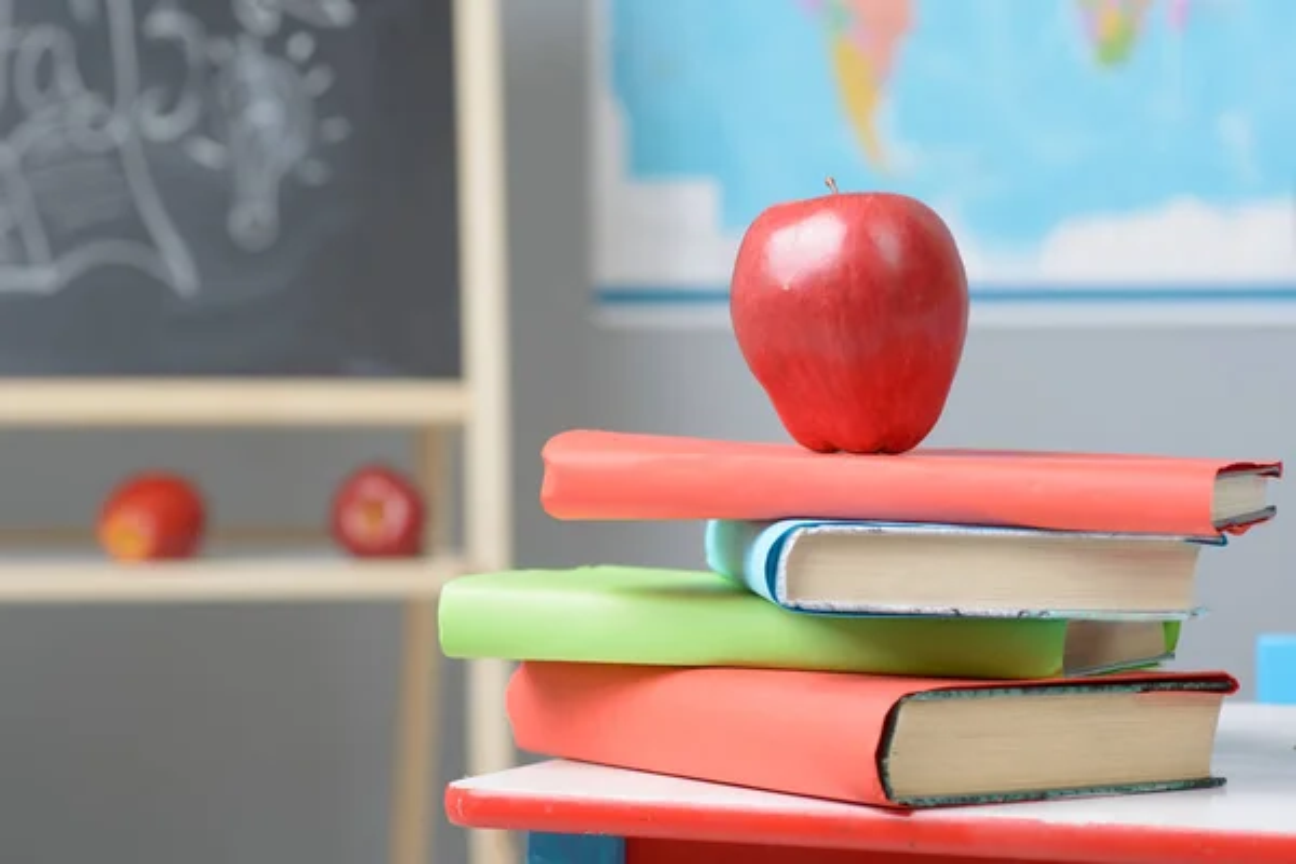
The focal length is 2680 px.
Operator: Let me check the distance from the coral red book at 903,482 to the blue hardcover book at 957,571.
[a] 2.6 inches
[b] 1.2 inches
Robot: [b] 1.2 inches
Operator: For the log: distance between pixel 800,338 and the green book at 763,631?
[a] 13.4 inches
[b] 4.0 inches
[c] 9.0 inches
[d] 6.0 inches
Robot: [b] 4.0 inches
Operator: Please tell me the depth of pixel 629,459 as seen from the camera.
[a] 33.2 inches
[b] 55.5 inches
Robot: [a] 33.2 inches
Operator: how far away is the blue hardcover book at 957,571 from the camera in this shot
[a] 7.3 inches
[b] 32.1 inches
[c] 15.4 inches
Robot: [b] 32.1 inches
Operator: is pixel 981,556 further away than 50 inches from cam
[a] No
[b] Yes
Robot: [a] No
